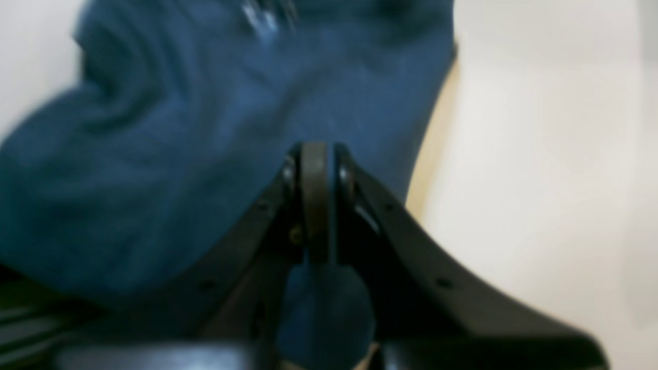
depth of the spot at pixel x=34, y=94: 16 cm
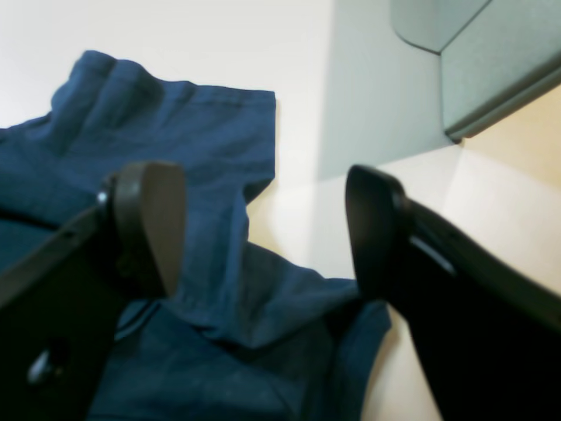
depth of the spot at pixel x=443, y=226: 8 cm
